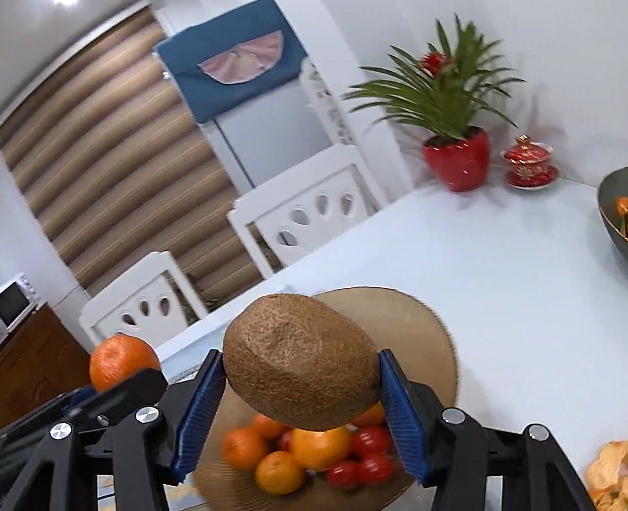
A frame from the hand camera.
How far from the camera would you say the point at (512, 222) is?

Approximately 44.0cm

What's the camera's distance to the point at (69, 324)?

Approximately 165.8cm

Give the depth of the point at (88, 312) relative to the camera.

Approximately 71.2cm

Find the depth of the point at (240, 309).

Approximately 60.4cm

